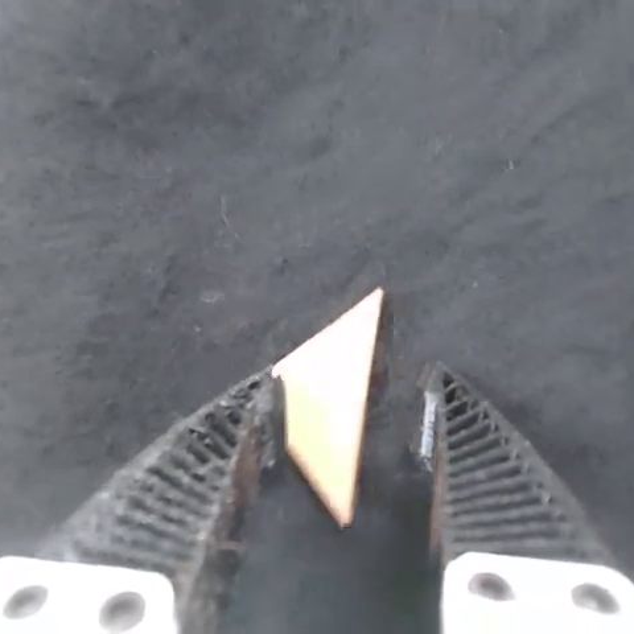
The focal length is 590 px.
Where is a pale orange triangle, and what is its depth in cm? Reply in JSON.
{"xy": [332, 403], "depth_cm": 11.9}
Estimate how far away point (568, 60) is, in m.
0.124
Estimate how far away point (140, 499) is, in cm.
9.0
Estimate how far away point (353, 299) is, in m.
0.127
